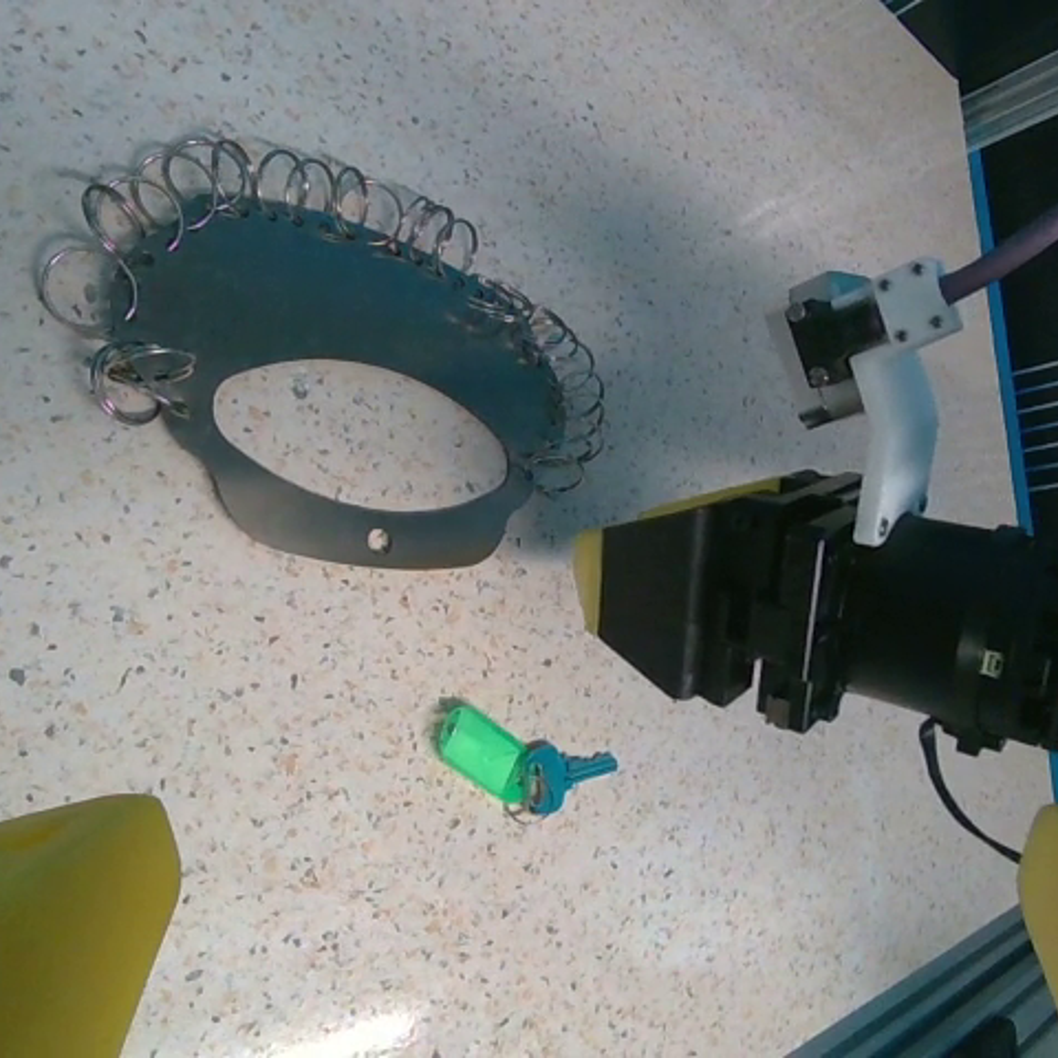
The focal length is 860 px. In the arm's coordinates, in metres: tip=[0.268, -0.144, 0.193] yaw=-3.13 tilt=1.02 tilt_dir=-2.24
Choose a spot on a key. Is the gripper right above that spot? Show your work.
Key: at (552, 772)
Spot straight below the gripper: (85, 782)
Offset right in the image ≈ 0.157 m
Offset up in the image ≈ 0.002 m
Image right, in the arm's axes = (cos(yaw), sin(yaw)) = (cos(-3.13), sin(-3.13)) = (-1.000, -0.012)
Image up, in the arm's axes = (-sin(yaw), cos(yaw)) = (0.012, -1.000)
Move = offset right · image right + offset up · image up = 0.157 · (-1.000, -0.012) + 0.002 · (0.012, -1.000) = (-0.157, -0.004) m
Target = tip + move = (0.268, -0.144) + (-0.157, -0.004) = (0.111, -0.148) m
Distance to move = √((-0.157)² + (-0.004)²) = 0.157 m
Lined up (within 0.02 m)? 0.157 ≥ 0.02, so no
